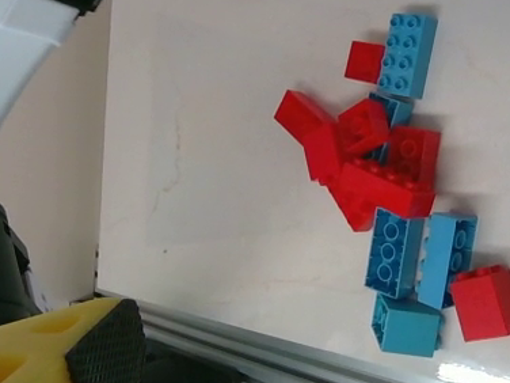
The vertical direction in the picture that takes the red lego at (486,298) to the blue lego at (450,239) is up.
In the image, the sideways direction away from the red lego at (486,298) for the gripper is left.
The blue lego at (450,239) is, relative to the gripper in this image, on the right.
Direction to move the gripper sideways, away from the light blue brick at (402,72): left.
